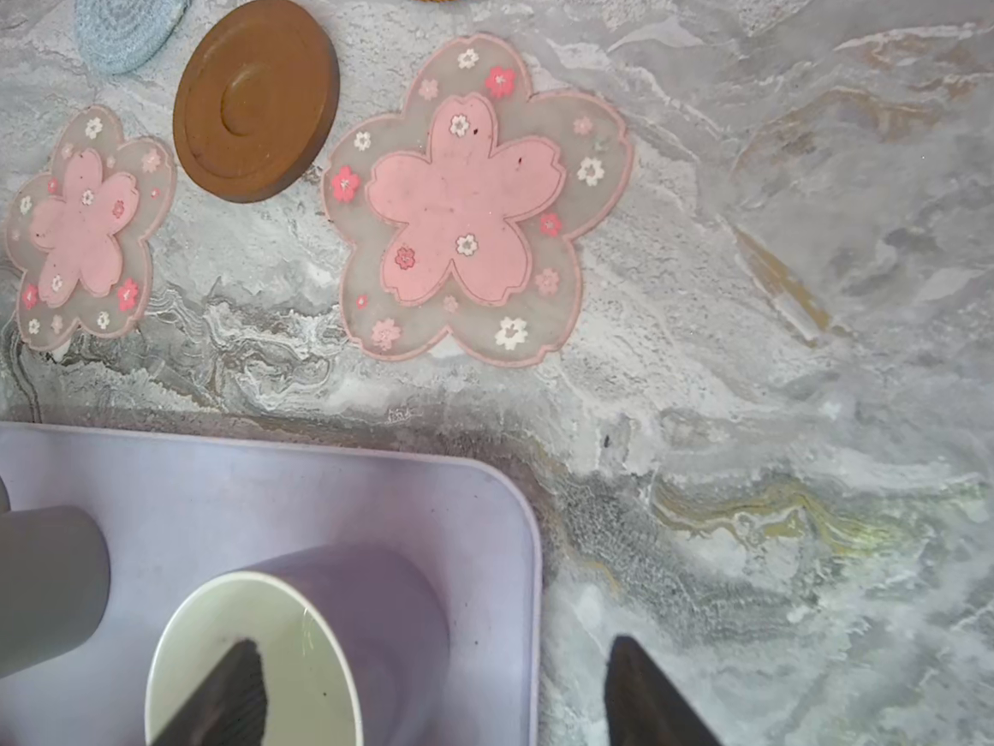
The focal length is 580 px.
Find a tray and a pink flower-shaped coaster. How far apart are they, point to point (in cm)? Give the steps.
Tray: pixel (199, 507), depth ≈ 31.0 cm
Pink flower-shaped coaster: pixel (467, 186), depth ≈ 27.5 cm
Difference in the image plane ≈ 20.8 cm
Depth difference = 31.0 − 27.5 = 3.5 cm
Distance = √(difference in the image plane² + depth difference²) = √(20.8² + 3.5²) = 21.1 cm
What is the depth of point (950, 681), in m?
0.19
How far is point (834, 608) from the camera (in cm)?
20.2
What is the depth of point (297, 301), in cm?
30.7
